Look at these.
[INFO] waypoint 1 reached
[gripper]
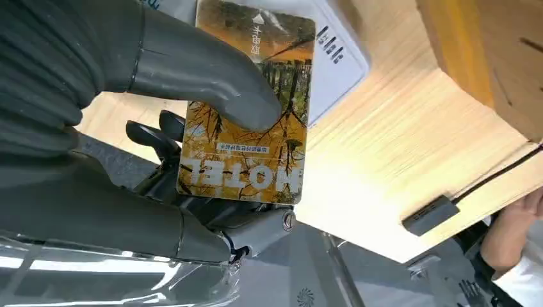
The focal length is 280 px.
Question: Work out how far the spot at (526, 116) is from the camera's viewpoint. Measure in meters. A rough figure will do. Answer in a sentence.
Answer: Its depth is about 0.16 m.

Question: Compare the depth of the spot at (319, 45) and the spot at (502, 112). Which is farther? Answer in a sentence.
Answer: That's the spot at (502, 112).

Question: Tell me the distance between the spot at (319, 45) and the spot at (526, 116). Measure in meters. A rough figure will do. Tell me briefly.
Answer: About 0.13 m apart.

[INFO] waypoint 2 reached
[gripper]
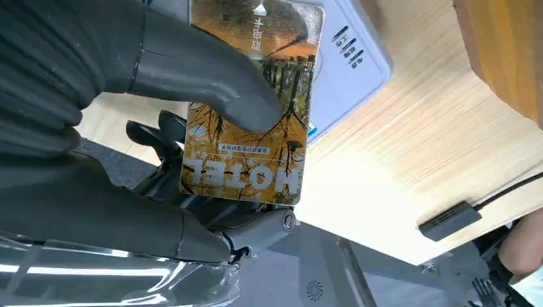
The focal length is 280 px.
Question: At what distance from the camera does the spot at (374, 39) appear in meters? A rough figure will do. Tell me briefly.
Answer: About 0.13 m from the camera.

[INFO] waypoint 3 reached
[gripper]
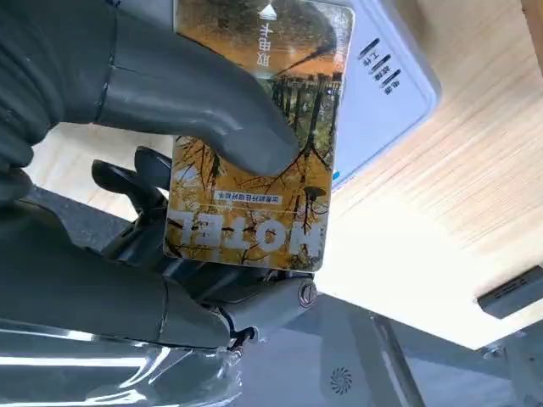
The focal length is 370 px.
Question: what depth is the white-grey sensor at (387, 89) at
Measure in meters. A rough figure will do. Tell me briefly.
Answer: Depth: 0.14 m.

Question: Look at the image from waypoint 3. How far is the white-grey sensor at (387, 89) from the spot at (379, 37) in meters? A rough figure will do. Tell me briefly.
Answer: Approximately 0.02 m.

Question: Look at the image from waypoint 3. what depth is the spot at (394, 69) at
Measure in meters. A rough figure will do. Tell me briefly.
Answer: 0.14 m, roughly.

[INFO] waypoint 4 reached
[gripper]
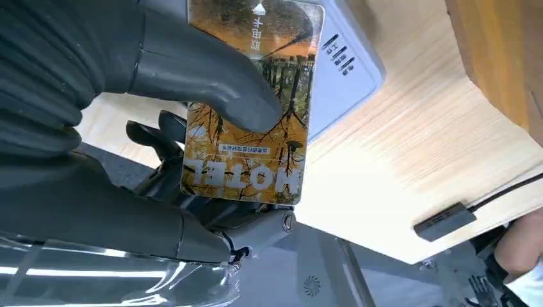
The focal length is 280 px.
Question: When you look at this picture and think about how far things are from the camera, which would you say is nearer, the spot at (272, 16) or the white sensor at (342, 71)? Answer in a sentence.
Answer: It's the spot at (272, 16).

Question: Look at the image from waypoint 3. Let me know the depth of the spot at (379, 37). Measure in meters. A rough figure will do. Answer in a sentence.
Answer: I'd estimate 0.13 m.

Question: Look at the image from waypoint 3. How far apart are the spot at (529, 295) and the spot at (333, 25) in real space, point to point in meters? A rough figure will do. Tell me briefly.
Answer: About 0.44 m, straight-line.

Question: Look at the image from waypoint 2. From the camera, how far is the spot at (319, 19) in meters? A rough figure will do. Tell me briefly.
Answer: Roughly 0.11 m.

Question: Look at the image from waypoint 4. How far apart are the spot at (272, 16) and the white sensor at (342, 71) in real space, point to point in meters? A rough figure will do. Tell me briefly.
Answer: Roughly 0.05 m.

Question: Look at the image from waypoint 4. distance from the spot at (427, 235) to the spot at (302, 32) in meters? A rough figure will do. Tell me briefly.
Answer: Best guess: 0.45 m.

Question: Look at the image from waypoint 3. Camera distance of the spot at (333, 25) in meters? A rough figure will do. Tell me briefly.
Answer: Close to 0.11 m.

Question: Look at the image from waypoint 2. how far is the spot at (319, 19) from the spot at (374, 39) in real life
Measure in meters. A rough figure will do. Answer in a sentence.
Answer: The distance is about 0.04 m.

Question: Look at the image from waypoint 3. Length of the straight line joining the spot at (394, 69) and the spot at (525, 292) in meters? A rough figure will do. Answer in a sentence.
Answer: I'd say 0.40 m.

